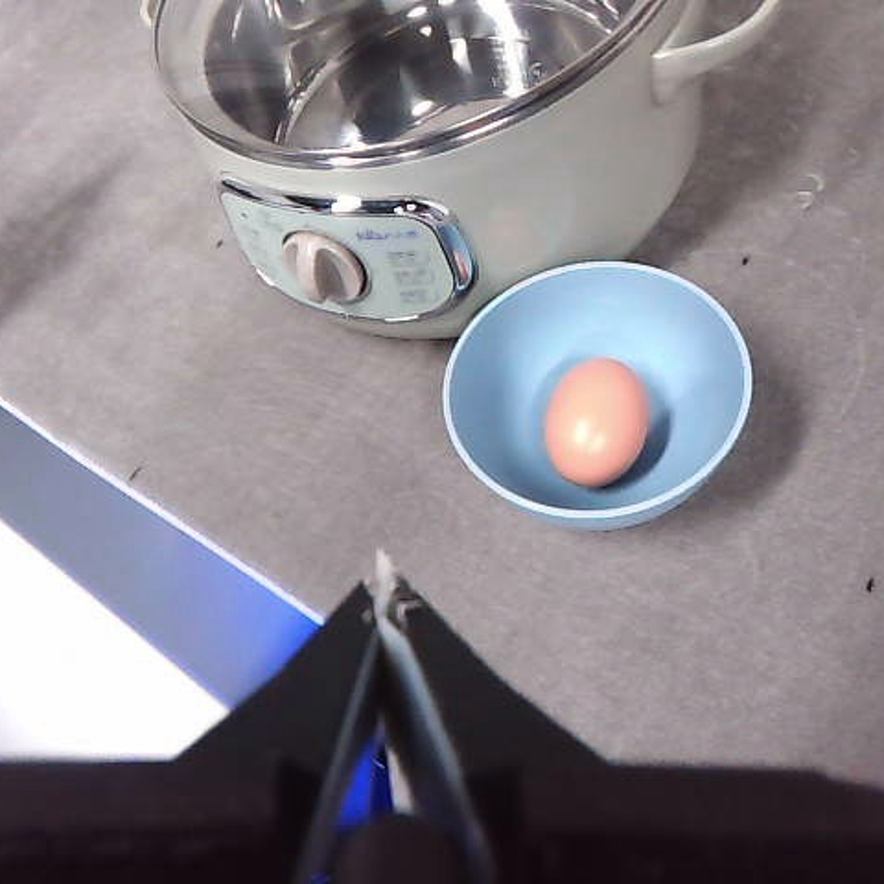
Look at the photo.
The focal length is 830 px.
(1) How wide does the hand have to open to take the egg? Report lengths in m. No need to be exact. Just the number.
Solution: 0.04
(2) Which of the two, the lid or the egg, is further from the camera?
Solution: lid
(3) What is the distance between the camera and the bowl? Report lengths in m. No need to be exact. Just the number.
Solution: 0.37
